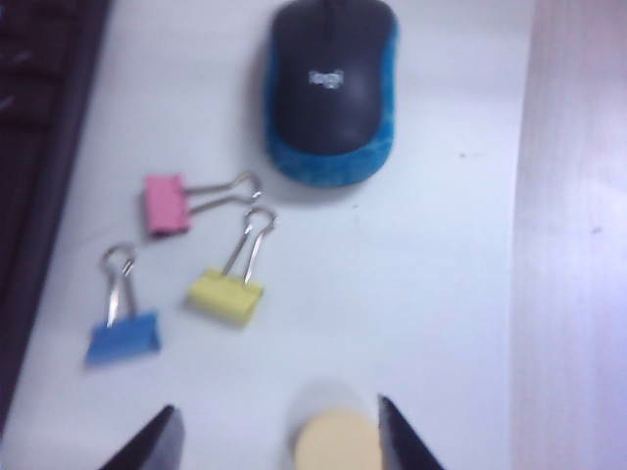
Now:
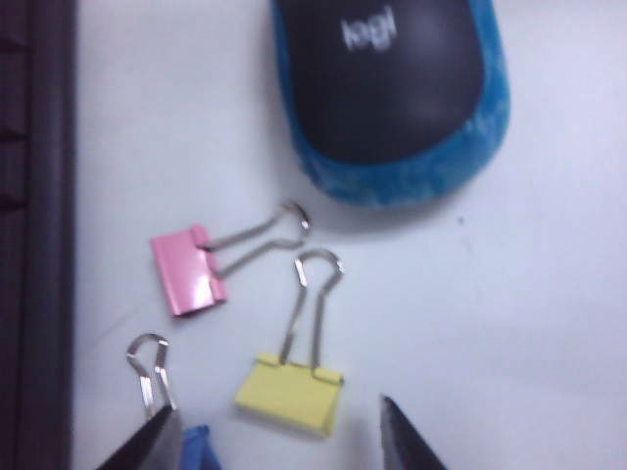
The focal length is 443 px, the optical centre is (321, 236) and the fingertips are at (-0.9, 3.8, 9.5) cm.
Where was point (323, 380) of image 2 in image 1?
[248, 291]
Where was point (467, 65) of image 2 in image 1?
[372, 113]
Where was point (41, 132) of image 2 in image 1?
[72, 80]
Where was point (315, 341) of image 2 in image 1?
[249, 266]
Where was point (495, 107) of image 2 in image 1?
[384, 139]
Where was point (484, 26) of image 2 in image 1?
[386, 96]
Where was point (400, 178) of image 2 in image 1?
[326, 167]
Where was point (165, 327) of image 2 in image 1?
[136, 243]
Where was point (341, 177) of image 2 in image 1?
[292, 158]
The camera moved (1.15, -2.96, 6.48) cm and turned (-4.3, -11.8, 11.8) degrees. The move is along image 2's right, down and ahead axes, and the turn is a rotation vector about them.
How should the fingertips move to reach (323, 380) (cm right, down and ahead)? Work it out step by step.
In image 1: (248, 291)
Lens distortion: small
With the camera's turn undone = (248, 291) rotated by (4.3, 11.8, -11.8) degrees = (349, 261)
Parallax in y = 261 - 380 = -119 px
Pixels from centre = 261 - 236 = 25 px
Depth = (focal length * move down - pixels from centre * move ahead) / parallax = (443 * (-2.96) - 25 * 6.48) / (-119) = (-1311.28 - 162) / (-119) = -1473.28 / (-119) = 12.4 cm
Right of the camera = (x - centre x) * depth / focal length = (323 - 321) * 12.4 / 443 = 0.1 cm
Down from the camera = (y - centre y) * depth / focal length = (380 - 236) * 12.4 / 443 = 4.0 cm
From the fingertips = (right, down, depth) - fingertips = (0.1, 4.0, 12.4) - (-0.9, 3.8, 9.5) = (1.0, 0.2, 2.9) cm
Would the fingertips close on that exact spot? no
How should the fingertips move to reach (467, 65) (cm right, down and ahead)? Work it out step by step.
In image 1: (372, 113)
Lens distortion: small
With the camera's turn undone = (372, 113) rotated by (4.3, 11.8, -11.8) degrees = (438, 52)
Parallax in x = 438 - 467 = -29 px
Pixels from centre = 438 - 321 = 117 px
Depth = (focal length * move right - pixels from centre * move ahead) / parallax = (443 * 1.15 - 117 * 6.48) / (-29) = (509.45 - 758.16) / (-29) = -248.71 / (-29) = 8.6 cm
Right of the camera = (x - centre x) * depth / focal length = (467 - 321) * 8.6 / 443 = 2.8 cm
Down from the camera = (y - centre y) * depth / focal length = (65 - 236) * 8.6 / 443 = -3.3 cm
From the fingertips = (right, down, depth) - fingertips = (2.8, -3.3, 8.6) - (-0.9, 3.8, 9.5) = (3.7, -7.1, -0.9) cm
Would the fingertips close on that exact spot? no
